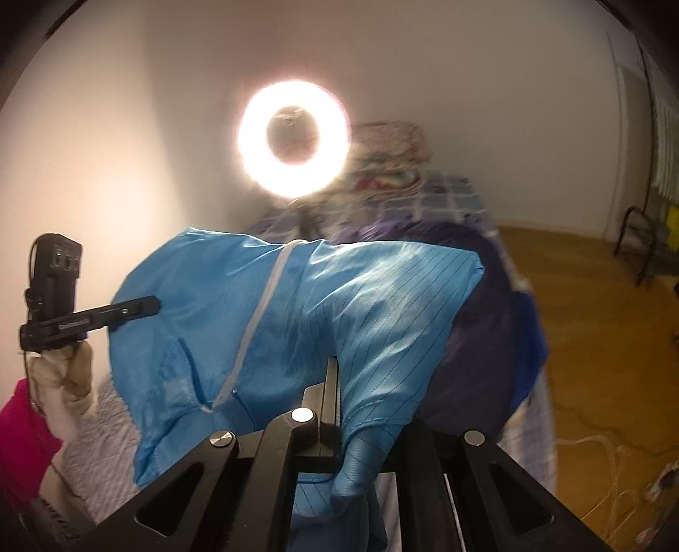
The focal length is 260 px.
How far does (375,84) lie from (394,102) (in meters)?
0.144

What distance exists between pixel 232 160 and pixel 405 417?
1.191 meters

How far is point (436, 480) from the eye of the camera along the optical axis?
5.0cm

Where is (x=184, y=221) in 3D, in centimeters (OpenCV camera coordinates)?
(-55.5, -25.4, 79.2)

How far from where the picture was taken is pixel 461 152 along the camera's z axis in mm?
1191

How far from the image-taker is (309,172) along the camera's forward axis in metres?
0.550

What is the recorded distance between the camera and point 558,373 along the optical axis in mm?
591

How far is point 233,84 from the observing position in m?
0.825

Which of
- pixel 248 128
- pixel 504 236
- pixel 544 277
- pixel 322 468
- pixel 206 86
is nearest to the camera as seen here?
pixel 322 468

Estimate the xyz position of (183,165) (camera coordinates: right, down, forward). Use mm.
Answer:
(-561, -456, 740)

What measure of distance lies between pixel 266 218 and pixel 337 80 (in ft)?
2.887

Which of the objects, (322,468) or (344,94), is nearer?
(322,468)

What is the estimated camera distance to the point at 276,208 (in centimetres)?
123.9

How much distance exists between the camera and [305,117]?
0.472 metres

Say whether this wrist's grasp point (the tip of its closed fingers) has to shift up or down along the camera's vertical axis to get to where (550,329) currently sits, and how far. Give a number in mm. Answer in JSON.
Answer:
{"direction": "down", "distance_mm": 97}

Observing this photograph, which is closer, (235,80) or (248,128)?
(248,128)

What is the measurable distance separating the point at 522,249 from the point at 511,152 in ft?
1.831

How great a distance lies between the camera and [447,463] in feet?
0.207

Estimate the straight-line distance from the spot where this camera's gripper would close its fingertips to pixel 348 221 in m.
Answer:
0.829

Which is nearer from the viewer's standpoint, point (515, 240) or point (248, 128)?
point (248, 128)

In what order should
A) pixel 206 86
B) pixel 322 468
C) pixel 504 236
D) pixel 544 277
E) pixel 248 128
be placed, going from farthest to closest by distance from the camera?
pixel 504 236, pixel 544 277, pixel 206 86, pixel 248 128, pixel 322 468

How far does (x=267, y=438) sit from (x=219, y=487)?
2.2 centimetres

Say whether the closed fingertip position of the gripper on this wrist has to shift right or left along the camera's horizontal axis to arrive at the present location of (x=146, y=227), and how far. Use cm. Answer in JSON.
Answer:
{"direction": "left", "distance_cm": 61.5}

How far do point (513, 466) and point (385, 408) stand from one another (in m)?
0.044

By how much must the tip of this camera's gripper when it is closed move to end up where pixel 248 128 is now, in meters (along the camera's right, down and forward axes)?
(-0.210, -0.410, 0.357)

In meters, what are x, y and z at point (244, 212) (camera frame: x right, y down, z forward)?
(-0.433, -0.365, 1.094)

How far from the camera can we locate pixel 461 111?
1048 millimetres
